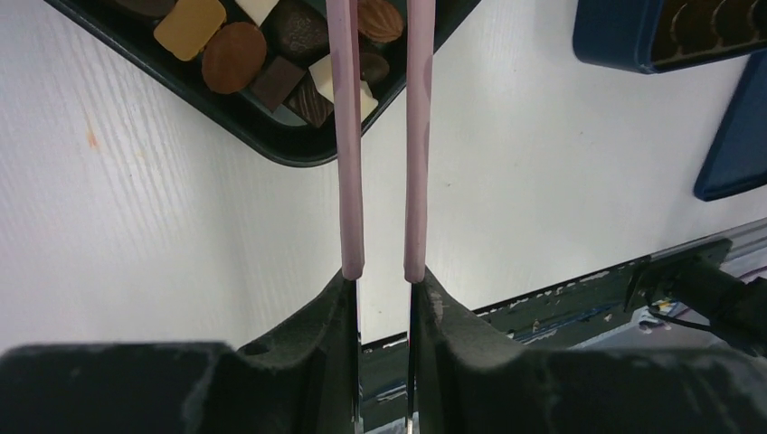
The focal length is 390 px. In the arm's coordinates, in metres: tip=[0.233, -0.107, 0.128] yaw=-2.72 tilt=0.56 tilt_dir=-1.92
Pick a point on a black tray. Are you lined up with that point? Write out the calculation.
Black tray: pixel (299, 146)
Where the gripper would land: (309, 166)
Error right in the picture ≈ -0.007 m
Error up in the picture ≈ 0.019 m
Picture right, in the arm's axes = (cos(yaw), sin(yaw)) = (cos(-2.72), sin(-2.72)) = (-0.912, -0.409)
Picture up, in the arm's axes = (-sin(yaw), cos(yaw)) = (0.409, -0.912)
Move = error right × picture right + error up × picture up = -0.007 × (-0.912, -0.409) + 0.019 × (0.409, -0.912) = (0.014, -0.014) m
Target = tip + move = (0.233, -0.107) + (0.014, -0.014) = (0.247, -0.121) m
Length of the move = √(0.014² + (-0.014)²) = 0.01980 m
Lined up (within 0.02 m)? 0.01980 < 0.02, so yes
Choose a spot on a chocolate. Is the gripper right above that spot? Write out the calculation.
Chocolate: pixel (278, 79)
Where the gripper would land: (309, 166)
Error right in the picture ≈ -0.016 m
Error up in the picture ≈ 0.057 m
Picture right, in the arm's axes = (cos(yaw), sin(yaw)) = (cos(-2.72), sin(-2.72)) = (-0.912, -0.409)
Picture up, in the arm's axes = (-sin(yaw), cos(yaw)) = (0.409, -0.912)
Move = error right × picture right + error up × picture up = -0.016 × (-0.912, -0.409) + 0.057 × (0.409, -0.912) = (0.038, -0.045) m
Target = tip + move = (0.233, -0.107) + (0.038, -0.045) = (0.271, -0.152) m
Length of the move = √(0.038² + (-0.045)²) = 0.059 m
Lined up (within 0.02 m)? 0.059 ≥ 0.02, so no
